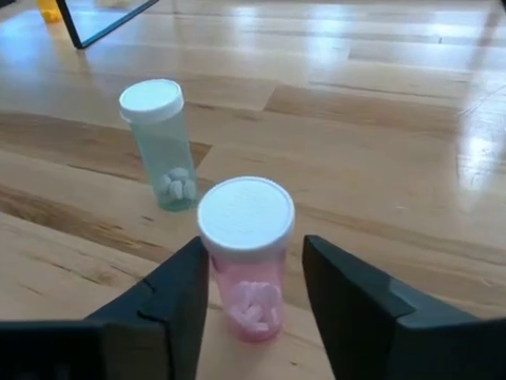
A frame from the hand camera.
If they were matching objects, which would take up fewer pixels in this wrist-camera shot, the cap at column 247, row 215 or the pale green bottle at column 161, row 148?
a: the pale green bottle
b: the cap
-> a: the pale green bottle
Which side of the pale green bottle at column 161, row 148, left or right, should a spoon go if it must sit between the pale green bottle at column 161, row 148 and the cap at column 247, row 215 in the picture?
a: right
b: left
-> a: right
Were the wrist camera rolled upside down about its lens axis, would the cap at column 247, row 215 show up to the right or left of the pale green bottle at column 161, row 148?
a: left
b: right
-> a: left
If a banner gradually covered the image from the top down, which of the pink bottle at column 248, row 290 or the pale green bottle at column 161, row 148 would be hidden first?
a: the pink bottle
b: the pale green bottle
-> b: the pale green bottle
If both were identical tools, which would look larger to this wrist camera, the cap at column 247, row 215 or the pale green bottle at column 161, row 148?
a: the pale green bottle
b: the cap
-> b: the cap
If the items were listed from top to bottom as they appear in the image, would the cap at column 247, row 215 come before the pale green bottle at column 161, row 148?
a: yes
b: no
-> b: no
